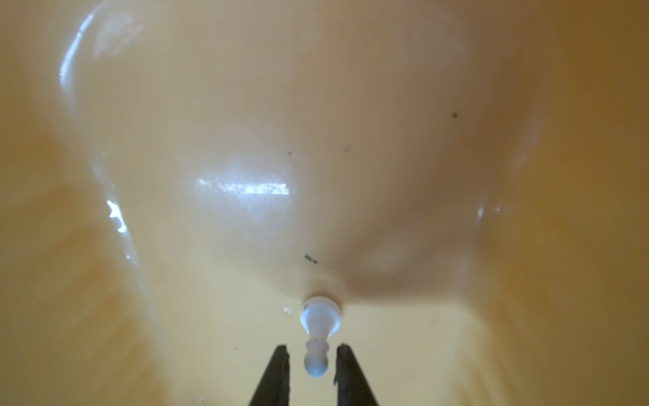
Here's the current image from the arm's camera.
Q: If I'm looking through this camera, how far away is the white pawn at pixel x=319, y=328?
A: ~105 mm
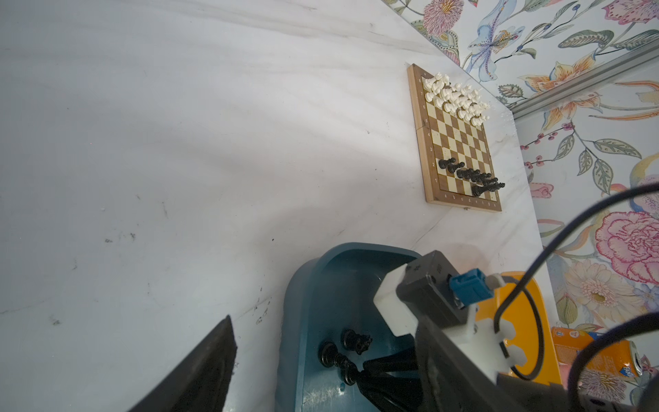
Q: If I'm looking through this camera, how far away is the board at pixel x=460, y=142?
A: ~450 mm
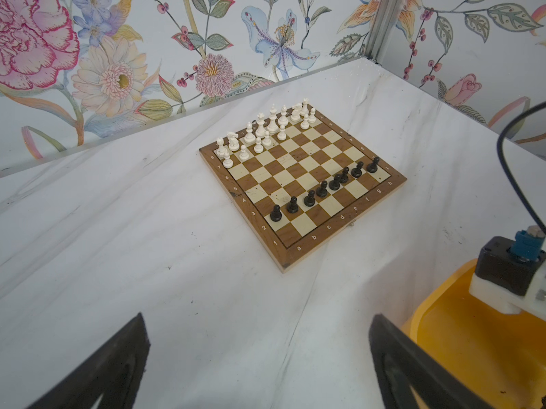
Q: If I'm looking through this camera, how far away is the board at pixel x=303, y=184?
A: ~350 mm
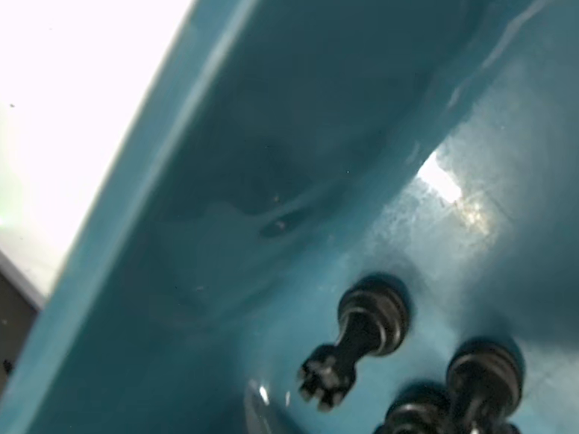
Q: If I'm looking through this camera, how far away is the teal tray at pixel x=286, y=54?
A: ~54 mm
